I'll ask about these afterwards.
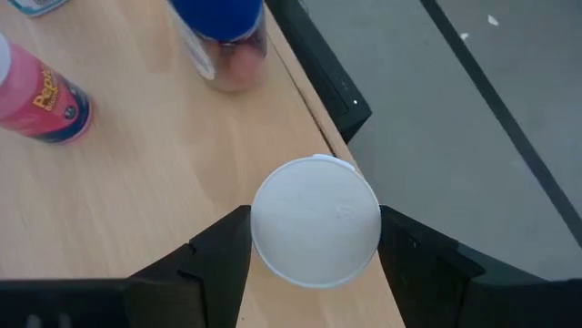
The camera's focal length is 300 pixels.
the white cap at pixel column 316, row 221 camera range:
10.0 cm.
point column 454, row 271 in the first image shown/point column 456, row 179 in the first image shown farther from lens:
Point column 456, row 179 in the first image shown.
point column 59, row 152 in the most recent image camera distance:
17.9 cm.
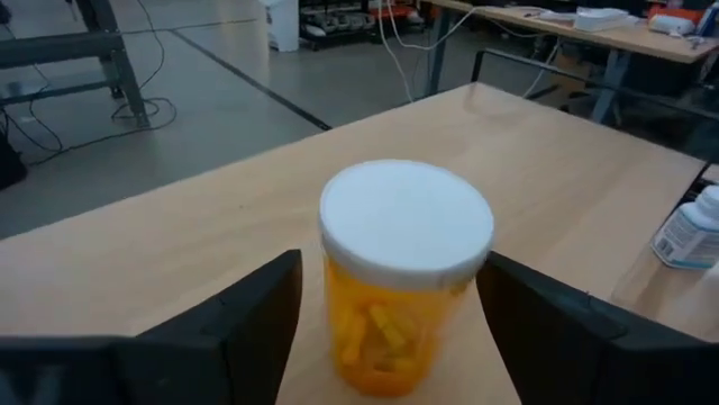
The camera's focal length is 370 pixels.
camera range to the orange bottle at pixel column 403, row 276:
7.9 cm.
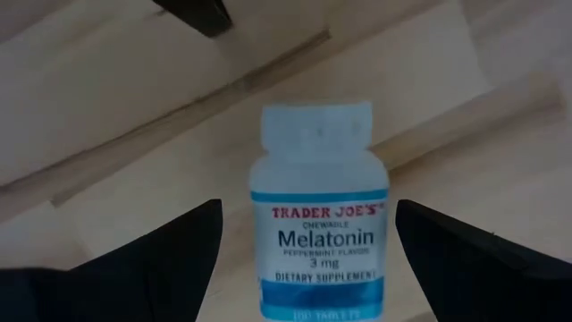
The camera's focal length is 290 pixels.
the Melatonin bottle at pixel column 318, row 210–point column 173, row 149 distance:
7.4 cm.
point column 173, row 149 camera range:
12.9 cm.
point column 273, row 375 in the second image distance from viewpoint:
8.1 cm.
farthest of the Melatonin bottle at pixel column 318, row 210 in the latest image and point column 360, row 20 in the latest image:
Point column 360, row 20 in the latest image.
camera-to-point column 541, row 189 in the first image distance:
118.6 cm.
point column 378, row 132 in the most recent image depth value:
12.4 cm.
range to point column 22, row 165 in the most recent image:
13.4 cm.
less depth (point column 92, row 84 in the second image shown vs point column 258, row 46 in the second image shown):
Point column 92, row 84 in the second image shown.
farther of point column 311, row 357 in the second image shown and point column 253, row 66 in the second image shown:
Point column 253, row 66 in the second image shown.
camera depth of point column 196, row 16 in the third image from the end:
12.2 cm.
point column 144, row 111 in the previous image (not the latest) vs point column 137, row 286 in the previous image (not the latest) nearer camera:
Point column 137, row 286 in the previous image (not the latest).
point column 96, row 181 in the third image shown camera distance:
13.5 cm.
